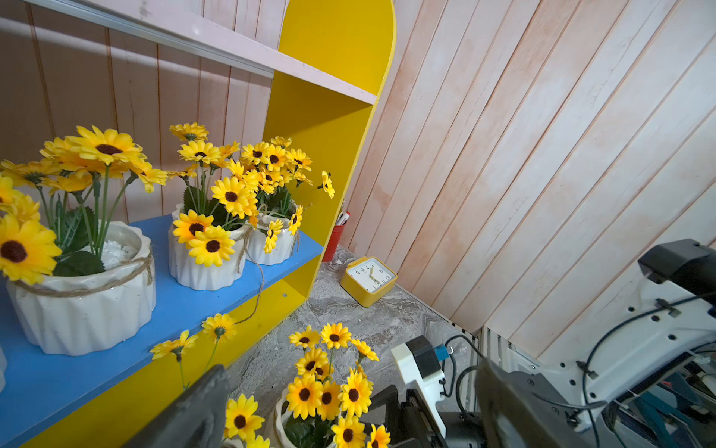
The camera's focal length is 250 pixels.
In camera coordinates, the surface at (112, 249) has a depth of 24cm.
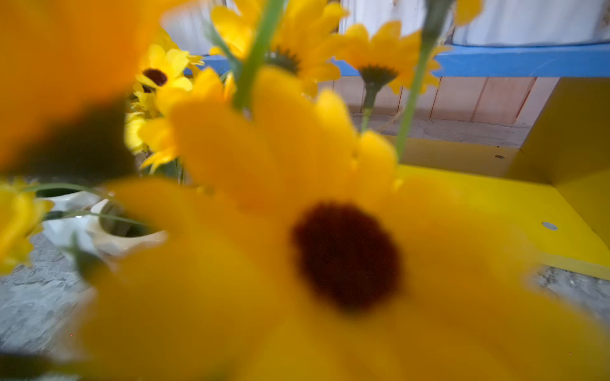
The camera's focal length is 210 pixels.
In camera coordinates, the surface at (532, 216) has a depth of 20cm.
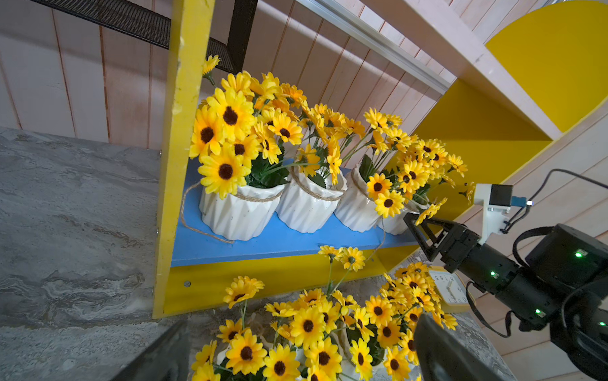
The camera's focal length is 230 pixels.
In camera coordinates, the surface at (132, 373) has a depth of 6cm.
